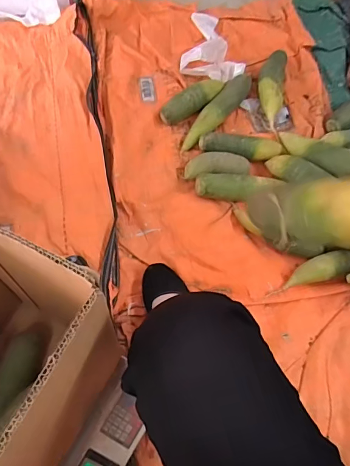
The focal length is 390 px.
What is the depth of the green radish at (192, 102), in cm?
96.9
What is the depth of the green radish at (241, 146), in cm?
91.7
